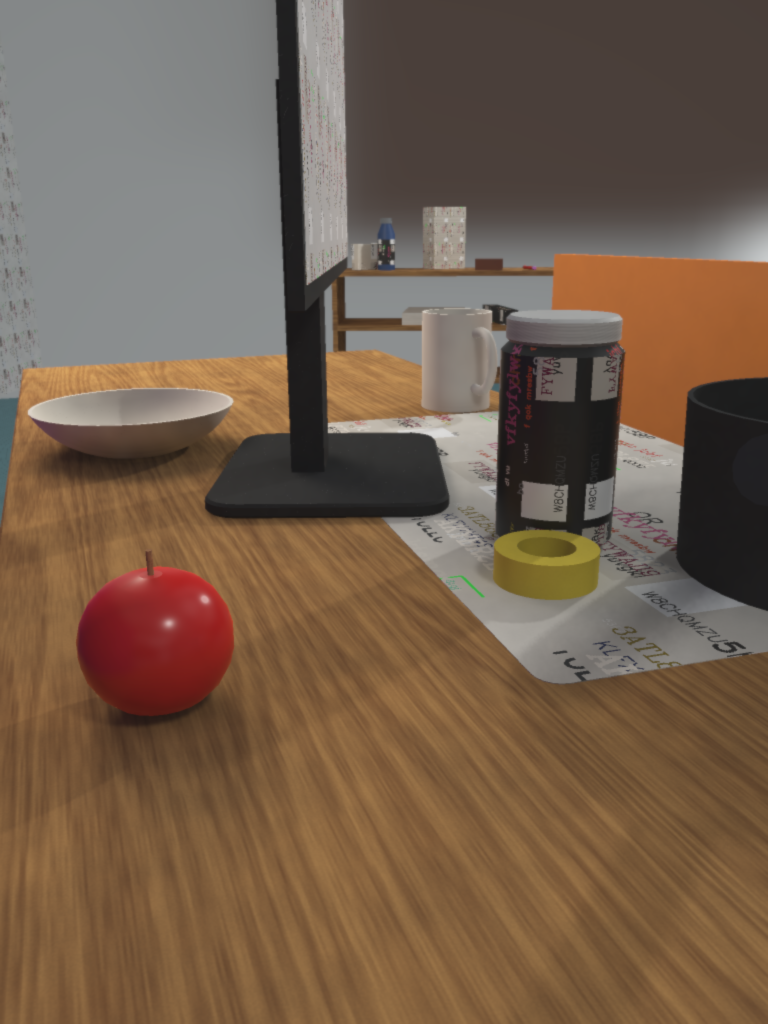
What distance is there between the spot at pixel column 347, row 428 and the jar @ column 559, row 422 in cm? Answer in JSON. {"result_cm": 39.4}
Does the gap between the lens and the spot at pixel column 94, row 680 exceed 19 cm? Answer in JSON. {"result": true}
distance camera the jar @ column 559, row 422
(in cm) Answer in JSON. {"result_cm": 48.6}
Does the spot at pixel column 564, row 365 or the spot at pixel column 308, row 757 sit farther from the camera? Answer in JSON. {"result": "spot at pixel column 564, row 365"}
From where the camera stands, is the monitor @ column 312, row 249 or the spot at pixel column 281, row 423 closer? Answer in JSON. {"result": "monitor @ column 312, row 249"}
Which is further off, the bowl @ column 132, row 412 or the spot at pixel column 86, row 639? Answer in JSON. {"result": "bowl @ column 132, row 412"}
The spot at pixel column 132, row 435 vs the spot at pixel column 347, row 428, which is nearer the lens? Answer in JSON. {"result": "spot at pixel column 132, row 435"}
